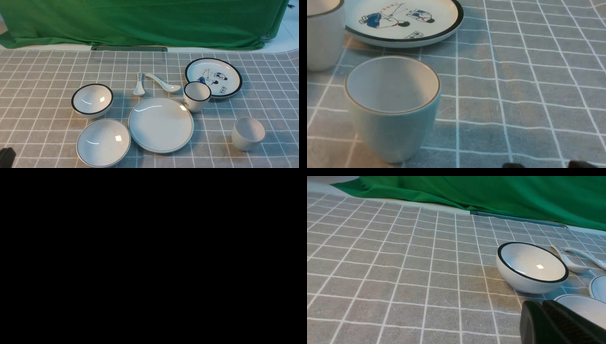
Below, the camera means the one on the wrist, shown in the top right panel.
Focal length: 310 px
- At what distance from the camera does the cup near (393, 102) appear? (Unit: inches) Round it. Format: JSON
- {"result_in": 12}
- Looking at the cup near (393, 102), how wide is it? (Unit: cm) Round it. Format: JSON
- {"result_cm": 8}
